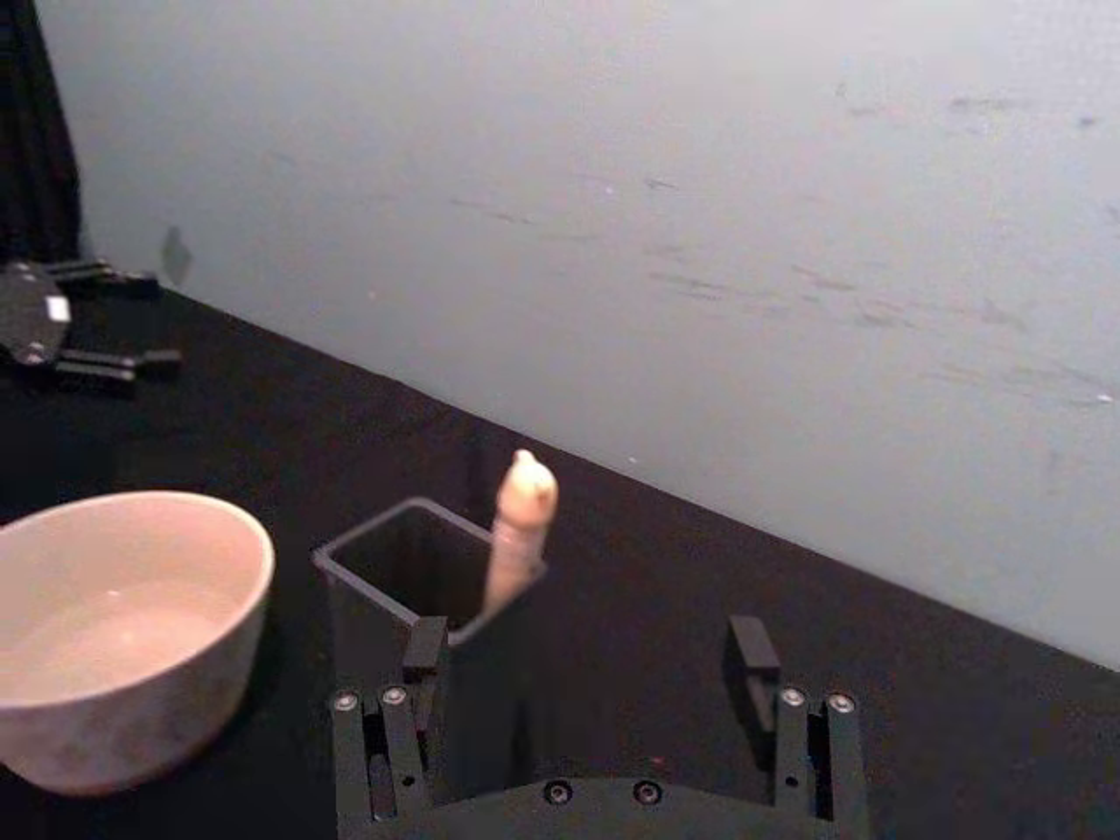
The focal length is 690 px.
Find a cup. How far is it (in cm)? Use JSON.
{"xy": [160, 702], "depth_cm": 25.1}
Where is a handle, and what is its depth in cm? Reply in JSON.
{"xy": [520, 534], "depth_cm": 21.5}
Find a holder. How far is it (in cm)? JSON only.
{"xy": [394, 580], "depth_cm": 26.4}
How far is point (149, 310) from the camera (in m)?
0.769
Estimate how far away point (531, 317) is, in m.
0.555
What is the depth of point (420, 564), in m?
0.270
